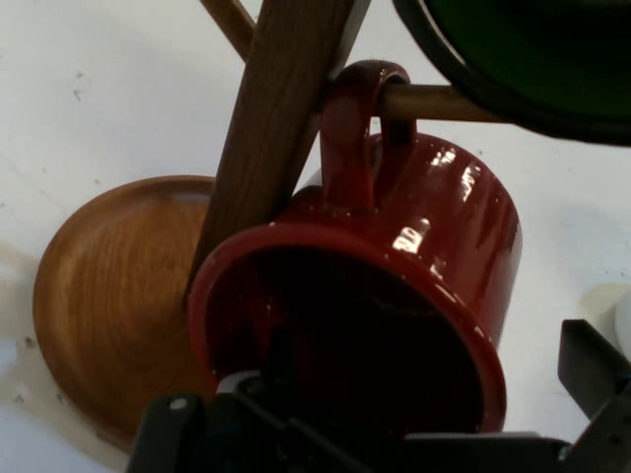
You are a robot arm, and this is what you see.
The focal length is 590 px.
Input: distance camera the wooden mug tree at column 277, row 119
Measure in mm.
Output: About 181 mm
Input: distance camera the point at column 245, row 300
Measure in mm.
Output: About 217 mm
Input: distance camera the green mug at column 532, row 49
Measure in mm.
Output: About 125 mm
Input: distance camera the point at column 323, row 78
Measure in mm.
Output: About 170 mm
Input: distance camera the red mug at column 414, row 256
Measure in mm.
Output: About 158 mm
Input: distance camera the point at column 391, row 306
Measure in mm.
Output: About 238 mm
